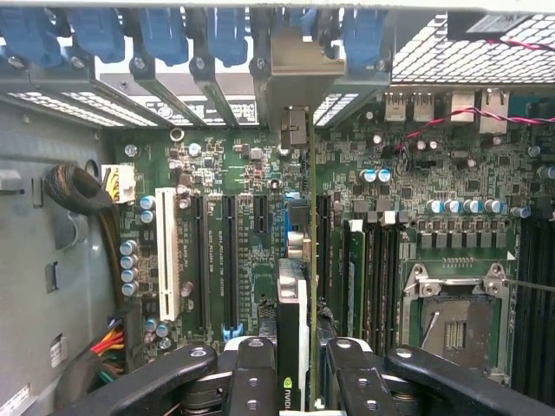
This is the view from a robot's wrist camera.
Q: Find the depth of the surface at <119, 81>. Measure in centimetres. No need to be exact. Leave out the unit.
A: 12
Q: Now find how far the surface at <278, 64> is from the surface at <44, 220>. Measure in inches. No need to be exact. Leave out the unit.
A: 5
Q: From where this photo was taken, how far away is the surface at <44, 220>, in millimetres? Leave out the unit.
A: 164
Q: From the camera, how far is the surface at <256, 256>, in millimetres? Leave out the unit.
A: 232
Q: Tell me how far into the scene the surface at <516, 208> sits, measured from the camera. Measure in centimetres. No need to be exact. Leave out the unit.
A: 23
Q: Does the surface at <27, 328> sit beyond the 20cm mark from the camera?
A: no
